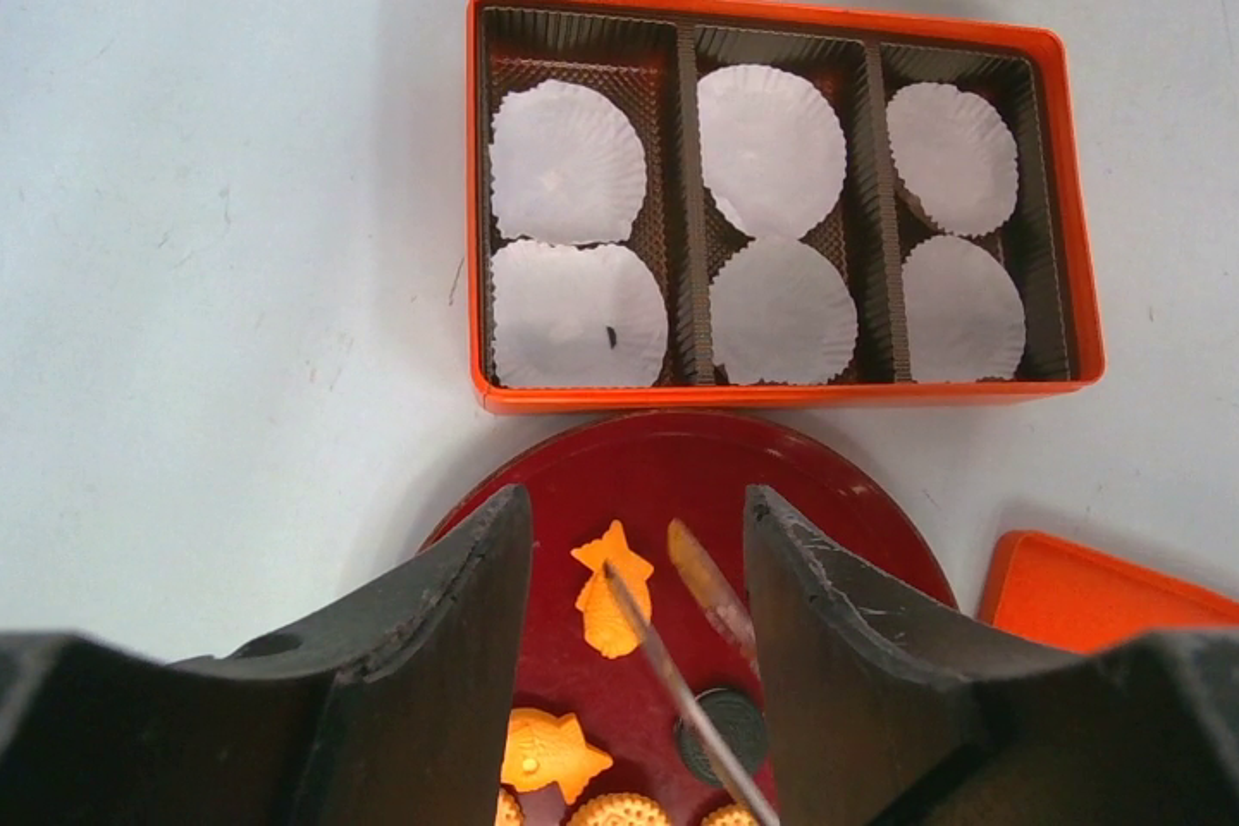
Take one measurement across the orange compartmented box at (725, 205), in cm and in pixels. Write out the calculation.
Physical span ≈ 32.0 cm
Opposite edges: (470, 205), (1081, 205)
Apparent span = 1081 − 470 = 611 px
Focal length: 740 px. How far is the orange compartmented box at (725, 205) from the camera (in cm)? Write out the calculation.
Distance = focal length × physical span ÷ apparent span = 740 × 32.0 ÷ 611 = 38.8 cm
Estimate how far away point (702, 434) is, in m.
0.388
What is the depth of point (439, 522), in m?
0.338
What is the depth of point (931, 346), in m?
0.420
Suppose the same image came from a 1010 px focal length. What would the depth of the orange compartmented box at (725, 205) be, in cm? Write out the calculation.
Distance = focal length × physical span ÷ apparent span = 1010 × 32.0 ÷ 611 = 52.9 cm
